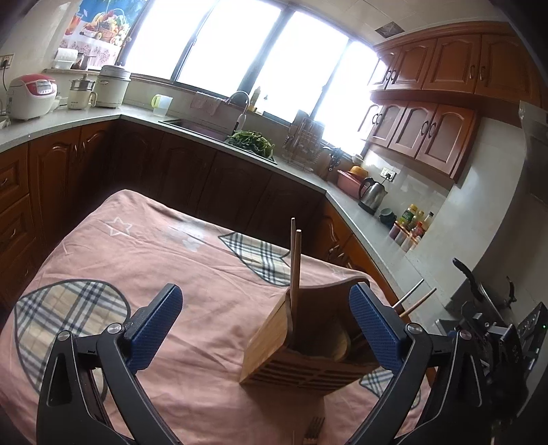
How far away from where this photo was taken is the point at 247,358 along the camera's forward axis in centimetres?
23.9

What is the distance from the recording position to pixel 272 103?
1657 mm

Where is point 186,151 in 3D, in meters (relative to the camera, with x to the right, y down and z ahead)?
(-0.450, -0.422, 1.118)

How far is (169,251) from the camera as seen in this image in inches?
14.46

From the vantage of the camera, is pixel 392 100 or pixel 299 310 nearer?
pixel 299 310

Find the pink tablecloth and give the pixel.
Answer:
(144,246)

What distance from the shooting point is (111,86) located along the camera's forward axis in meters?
0.877

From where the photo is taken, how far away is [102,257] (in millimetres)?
272

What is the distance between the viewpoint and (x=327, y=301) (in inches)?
8.49

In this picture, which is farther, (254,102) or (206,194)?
(254,102)

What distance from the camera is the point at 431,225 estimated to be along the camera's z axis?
0.784 m

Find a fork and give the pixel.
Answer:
[313, 428]

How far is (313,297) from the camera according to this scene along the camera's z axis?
21.4 centimetres

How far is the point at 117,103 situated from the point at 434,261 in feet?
6.768

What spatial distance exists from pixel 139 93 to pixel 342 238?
192.3 cm

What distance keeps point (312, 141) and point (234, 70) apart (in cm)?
97.0

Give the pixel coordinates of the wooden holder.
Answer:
[304, 345]

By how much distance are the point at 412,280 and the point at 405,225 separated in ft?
1.973

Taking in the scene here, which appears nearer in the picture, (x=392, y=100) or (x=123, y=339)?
(x=123, y=339)

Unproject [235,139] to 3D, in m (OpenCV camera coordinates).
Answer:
(-0.191, -0.578, 1.341)
